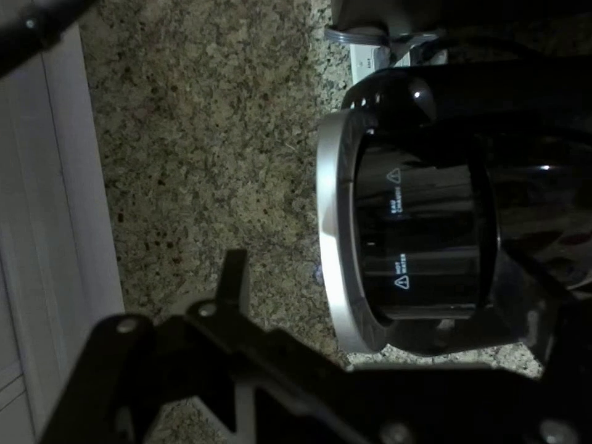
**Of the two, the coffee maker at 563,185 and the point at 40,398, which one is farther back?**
the point at 40,398

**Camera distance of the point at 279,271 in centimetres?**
approx. 55.7 centimeters

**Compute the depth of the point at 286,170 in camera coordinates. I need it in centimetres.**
approx. 54.4 centimeters

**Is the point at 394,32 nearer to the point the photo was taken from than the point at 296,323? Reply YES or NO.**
YES

